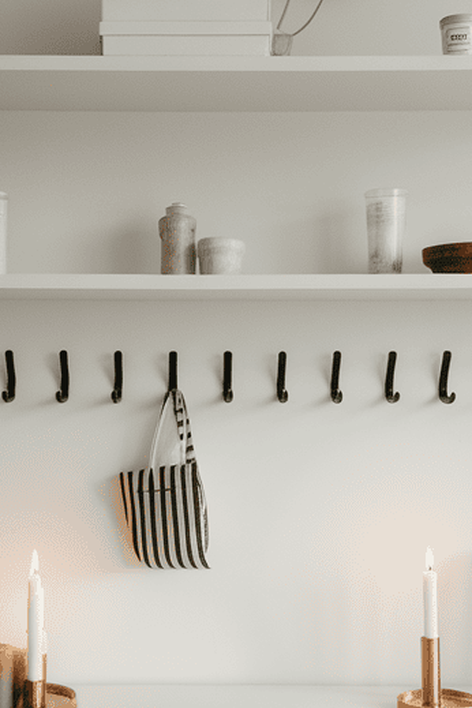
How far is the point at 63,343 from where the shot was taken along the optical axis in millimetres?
2036

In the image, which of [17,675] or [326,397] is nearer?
[17,675]

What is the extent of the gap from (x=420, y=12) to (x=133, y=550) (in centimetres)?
123

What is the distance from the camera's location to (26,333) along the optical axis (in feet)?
6.67

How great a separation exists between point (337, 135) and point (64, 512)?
3.10 feet

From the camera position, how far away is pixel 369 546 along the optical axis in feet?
6.62

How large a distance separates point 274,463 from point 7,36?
1.01 meters

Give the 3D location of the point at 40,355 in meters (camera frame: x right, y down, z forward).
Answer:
(-0.40, 0.01, 2.03)

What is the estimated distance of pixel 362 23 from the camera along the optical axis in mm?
2121

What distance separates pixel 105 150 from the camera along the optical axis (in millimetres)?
2076

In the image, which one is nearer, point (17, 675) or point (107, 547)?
point (17, 675)

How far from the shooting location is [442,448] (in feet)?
6.73

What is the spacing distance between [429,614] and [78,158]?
1133 mm

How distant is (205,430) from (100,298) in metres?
0.34

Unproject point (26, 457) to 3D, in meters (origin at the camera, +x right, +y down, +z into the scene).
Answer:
(-0.43, 0.21, 2.00)

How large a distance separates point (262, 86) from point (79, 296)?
1.71 feet

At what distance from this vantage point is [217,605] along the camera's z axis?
6.51ft

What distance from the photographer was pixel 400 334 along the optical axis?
207cm

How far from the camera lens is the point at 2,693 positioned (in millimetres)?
1607

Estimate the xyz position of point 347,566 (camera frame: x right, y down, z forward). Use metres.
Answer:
(0.23, 0.44, 2.01)
